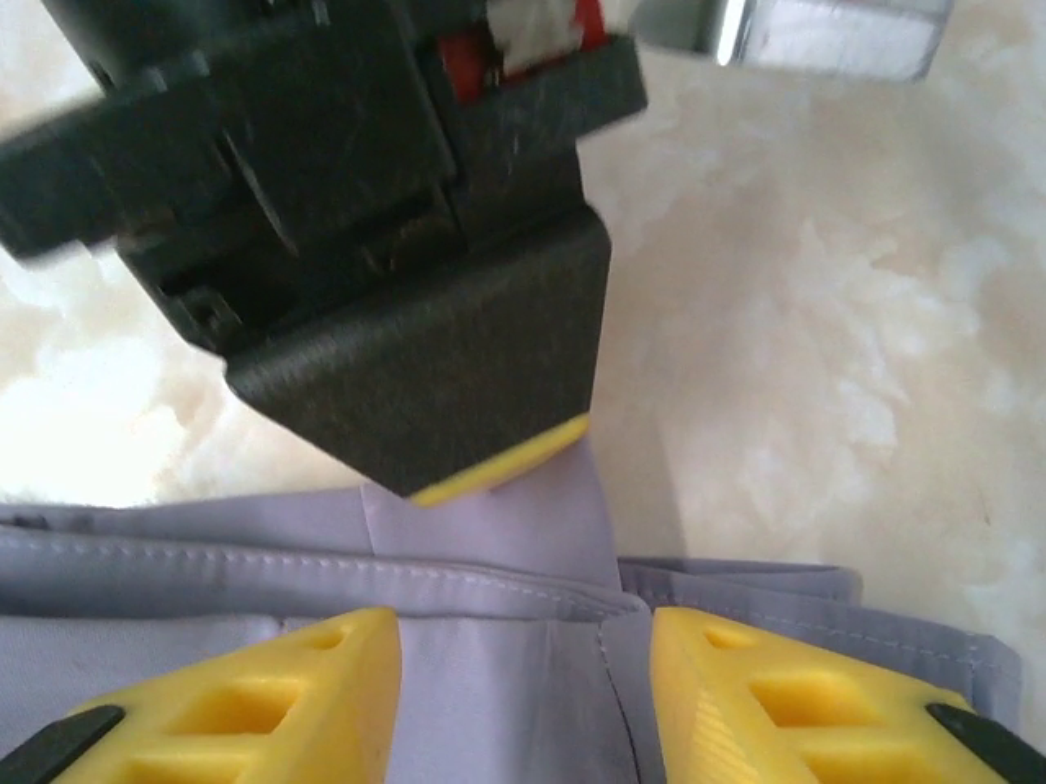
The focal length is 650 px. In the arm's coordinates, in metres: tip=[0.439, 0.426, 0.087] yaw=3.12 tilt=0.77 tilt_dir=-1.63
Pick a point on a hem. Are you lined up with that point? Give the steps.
Hem: at (492, 590)
Spot straight below the gripper: (516, 629)
Gap right in the picture ≈ -0.006 m
Gap up in the picture ≈ 0.009 m
Picture right, in the arm's axes = (cos(yaw), sin(yaw)) = (cos(3.12), sin(3.12)) = (-1.000, 0.022)
Picture up, in the arm's axes = (-sin(yaw), cos(yaw)) = (-0.022, -1.000)
Move = gap right × picture right + gap up × picture up = -0.006 × (-1.000, 0.022) + 0.009 × (-0.022, -1.000) = (0.006, -0.009) m
Target = tip + move = (0.439, 0.426) + (0.006, -0.009) = (0.445, 0.417) m
Distance to move = √(0.006² + (-0.009)²) = 0.011 m
Lined up (within 0.02 m)? 0.011 < 0.02, so yes
